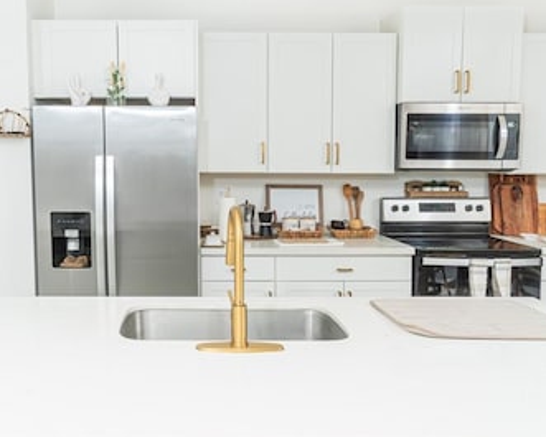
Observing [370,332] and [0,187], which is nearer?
[370,332]

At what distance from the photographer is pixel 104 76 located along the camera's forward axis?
3011mm

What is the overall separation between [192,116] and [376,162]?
1.29 m

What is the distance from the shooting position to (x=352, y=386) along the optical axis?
49.7 inches

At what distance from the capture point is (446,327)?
1646 millimetres

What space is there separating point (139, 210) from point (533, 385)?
2.07 meters

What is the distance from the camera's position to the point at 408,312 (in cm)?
179

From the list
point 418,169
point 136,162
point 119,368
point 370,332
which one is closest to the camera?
point 119,368

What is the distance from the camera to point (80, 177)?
107 inches

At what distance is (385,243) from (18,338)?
2318 mm

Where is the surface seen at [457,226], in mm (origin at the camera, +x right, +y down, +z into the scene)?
(1272, 39, 3609)

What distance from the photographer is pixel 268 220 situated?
3.42 metres

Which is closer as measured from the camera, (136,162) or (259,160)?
(136,162)

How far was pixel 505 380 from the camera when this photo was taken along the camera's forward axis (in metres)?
1.31

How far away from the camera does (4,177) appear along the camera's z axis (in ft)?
9.46

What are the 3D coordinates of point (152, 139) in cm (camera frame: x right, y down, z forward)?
(-67, -44, 274)

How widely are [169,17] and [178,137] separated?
46.2 inches

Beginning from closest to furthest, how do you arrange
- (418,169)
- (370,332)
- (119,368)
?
(119,368) → (370,332) → (418,169)

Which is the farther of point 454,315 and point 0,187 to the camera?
point 0,187

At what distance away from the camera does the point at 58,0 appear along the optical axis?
10.9ft

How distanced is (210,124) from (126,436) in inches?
96.3

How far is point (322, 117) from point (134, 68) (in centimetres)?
123

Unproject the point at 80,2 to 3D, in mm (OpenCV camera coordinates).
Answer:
(-1342, -1503, 3328)
